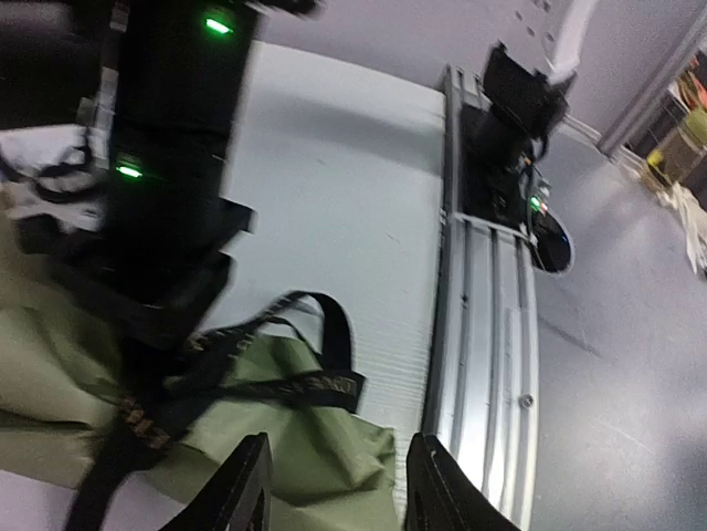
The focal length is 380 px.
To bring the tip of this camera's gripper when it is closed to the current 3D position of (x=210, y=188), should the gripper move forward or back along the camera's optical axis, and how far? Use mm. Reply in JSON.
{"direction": "forward", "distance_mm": 49}

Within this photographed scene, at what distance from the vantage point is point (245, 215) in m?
0.20

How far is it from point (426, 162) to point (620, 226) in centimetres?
29.2

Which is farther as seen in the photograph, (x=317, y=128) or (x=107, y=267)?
(x=317, y=128)

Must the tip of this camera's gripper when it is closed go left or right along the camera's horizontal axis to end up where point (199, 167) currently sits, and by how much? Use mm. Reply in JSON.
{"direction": "left", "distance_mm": 55}

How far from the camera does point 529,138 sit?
1.132 feet

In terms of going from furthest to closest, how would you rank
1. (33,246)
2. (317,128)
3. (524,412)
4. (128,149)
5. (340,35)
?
(340,35), (317,128), (524,412), (33,246), (128,149)

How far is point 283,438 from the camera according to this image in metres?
0.19

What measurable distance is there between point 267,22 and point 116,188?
0.48 meters

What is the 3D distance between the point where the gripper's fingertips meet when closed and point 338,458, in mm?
103

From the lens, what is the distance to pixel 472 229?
35.0 cm

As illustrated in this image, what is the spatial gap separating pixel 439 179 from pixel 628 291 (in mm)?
267

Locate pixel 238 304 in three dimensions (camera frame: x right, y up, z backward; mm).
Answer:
(-80, -35, -275)

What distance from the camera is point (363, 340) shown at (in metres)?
0.28

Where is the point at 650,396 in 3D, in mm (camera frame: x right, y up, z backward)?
(324, -146, -288)

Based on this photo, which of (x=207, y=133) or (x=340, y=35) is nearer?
(x=207, y=133)

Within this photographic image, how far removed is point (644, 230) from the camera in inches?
17.03

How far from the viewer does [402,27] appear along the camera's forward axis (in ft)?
1.52

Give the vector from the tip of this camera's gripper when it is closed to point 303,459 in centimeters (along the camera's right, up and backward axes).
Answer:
(-2.3, -5.8, -9.2)

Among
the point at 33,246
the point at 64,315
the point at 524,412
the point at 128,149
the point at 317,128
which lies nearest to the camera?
the point at 128,149

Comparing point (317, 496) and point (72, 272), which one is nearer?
point (72, 272)

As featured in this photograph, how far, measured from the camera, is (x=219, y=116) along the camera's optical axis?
0.13 metres

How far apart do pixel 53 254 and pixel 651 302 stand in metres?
0.56

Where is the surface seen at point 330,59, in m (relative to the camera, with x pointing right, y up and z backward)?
(-0.019, 0.289, -0.494)

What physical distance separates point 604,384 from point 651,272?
21.7cm

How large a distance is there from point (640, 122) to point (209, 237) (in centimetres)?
64.9

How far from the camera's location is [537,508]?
217mm
